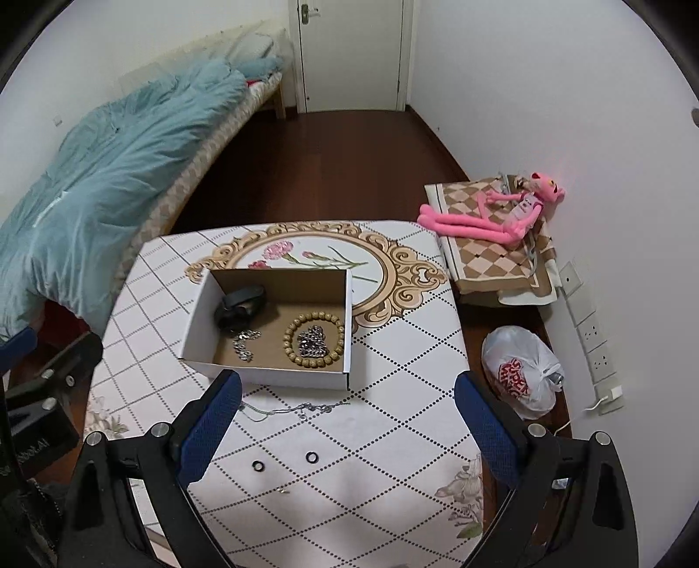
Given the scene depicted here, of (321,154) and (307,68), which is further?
(307,68)

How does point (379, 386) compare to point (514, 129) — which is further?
point (514, 129)

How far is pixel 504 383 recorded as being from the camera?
22.44 inches

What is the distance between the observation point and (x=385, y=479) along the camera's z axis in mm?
234

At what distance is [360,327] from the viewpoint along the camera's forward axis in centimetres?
33.5

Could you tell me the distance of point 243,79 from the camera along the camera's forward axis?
956mm

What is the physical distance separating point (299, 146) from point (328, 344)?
1602 millimetres

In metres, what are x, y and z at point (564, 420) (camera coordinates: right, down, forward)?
(0.653, 0.372, 0.551)

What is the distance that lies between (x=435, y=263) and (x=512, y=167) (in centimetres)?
76.7

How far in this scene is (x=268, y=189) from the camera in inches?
49.14

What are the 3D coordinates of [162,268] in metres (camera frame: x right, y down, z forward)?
(-0.328, -0.051, 0.394)

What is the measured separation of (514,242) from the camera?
705 mm

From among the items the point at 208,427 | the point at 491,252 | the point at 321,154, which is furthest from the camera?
the point at 321,154

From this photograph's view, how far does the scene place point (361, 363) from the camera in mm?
309

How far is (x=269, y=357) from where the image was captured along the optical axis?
1.020 feet

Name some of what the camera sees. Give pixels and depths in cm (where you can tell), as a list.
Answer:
- table (393, 393): 28.8 cm
- chunky silver chain (311, 343)
- cardboard box (271, 323): 33.5 cm

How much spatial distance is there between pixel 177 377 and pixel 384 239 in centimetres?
36.6

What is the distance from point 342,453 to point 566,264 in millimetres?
773
